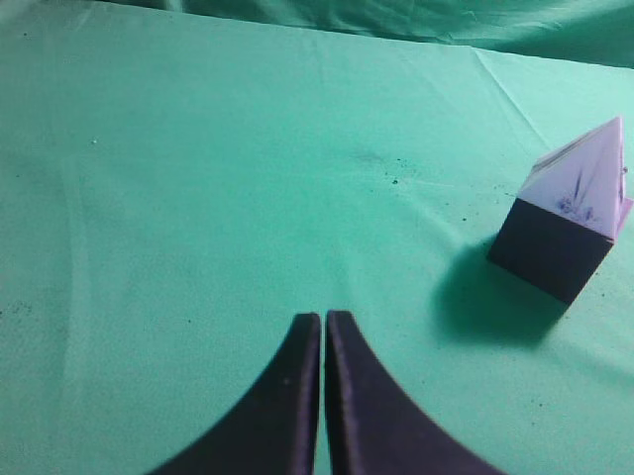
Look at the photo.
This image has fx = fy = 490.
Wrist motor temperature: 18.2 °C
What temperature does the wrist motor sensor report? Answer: The wrist motor sensor reports 18.2 °C.
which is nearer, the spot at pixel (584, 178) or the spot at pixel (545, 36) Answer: spot at pixel (584, 178)
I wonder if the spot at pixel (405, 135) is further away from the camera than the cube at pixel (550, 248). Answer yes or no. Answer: Yes.
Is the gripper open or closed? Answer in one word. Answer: Closed
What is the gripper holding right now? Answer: The gripper isn't holding anything.
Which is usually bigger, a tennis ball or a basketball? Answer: A basketball is bigger than a tennis ball.
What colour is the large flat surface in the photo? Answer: The surface is green.
